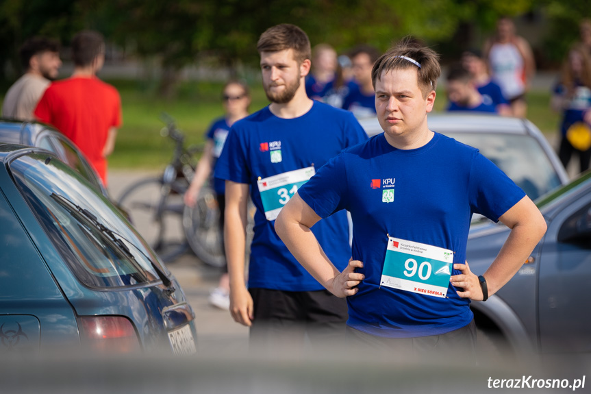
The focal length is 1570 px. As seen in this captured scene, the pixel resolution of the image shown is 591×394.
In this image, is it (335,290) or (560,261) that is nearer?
(335,290)

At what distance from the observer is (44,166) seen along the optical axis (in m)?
6.73

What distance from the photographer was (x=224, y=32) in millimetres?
29547

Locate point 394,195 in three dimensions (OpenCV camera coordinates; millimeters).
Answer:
(352, -5, 5566)

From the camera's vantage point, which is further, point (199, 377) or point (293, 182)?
point (293, 182)

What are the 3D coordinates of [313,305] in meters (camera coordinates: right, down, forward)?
(0.09, 0.54, 7.83)

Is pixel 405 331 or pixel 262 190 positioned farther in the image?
pixel 262 190

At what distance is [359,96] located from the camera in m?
15.9

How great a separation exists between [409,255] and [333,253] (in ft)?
7.18

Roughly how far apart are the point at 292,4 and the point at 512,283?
20.2m

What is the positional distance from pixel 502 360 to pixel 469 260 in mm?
7199

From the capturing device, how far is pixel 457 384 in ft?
7.72

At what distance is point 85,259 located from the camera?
19.4 feet

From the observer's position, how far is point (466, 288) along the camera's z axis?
5.71 m

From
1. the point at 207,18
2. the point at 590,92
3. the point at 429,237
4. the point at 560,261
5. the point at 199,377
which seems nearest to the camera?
the point at 199,377

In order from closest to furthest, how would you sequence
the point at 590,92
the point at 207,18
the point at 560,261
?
1. the point at 560,261
2. the point at 590,92
3. the point at 207,18

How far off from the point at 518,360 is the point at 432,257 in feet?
9.93

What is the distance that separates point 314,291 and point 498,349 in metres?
2.47

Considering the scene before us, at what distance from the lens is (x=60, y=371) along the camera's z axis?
228 cm

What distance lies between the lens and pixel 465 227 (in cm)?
571

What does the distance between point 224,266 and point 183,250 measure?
2.02 m

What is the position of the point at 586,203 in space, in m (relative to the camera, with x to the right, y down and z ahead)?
(1.77, 0.04, 9.55)

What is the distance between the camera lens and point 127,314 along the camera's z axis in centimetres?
575
